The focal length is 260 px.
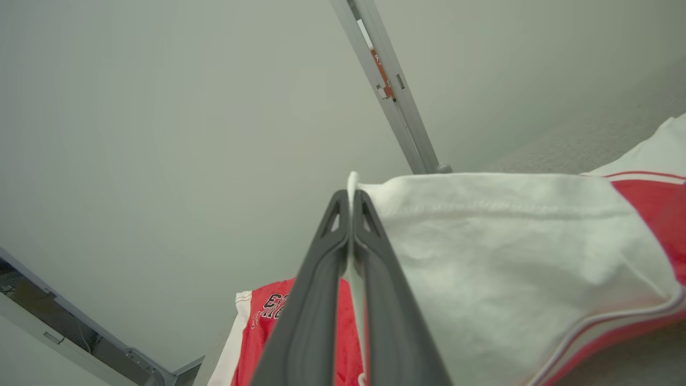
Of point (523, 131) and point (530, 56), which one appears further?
point (523, 131)

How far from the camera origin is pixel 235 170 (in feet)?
2.066

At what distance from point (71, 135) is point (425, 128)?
2.689 feet

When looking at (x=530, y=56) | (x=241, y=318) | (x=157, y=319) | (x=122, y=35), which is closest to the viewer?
(x=241, y=318)

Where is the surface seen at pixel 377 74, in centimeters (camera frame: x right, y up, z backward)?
(7.8, 25.0, -59.0)

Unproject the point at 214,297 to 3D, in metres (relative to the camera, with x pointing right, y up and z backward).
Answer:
(-0.379, -0.334, -0.760)

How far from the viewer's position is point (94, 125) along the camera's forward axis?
552 mm

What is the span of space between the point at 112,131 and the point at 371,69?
59.4 centimetres

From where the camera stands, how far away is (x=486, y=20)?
22.49 inches

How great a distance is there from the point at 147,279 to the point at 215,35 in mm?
664

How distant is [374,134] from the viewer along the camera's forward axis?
639 mm

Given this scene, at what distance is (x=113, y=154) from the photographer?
0.578 meters

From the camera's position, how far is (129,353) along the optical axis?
0.773 m

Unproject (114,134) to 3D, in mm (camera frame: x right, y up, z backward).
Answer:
(-511, 112, -565)

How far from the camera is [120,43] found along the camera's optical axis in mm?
507

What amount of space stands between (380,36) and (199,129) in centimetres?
45.3

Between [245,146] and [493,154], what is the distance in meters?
0.637

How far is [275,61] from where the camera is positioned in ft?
1.823

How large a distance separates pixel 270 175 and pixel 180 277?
15.88 inches

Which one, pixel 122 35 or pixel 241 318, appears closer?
pixel 241 318

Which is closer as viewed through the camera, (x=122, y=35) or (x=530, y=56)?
(x=122, y=35)

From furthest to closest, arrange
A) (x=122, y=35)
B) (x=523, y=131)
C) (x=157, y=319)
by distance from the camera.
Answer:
1. (x=157, y=319)
2. (x=523, y=131)
3. (x=122, y=35)

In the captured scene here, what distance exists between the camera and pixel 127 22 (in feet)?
1.631
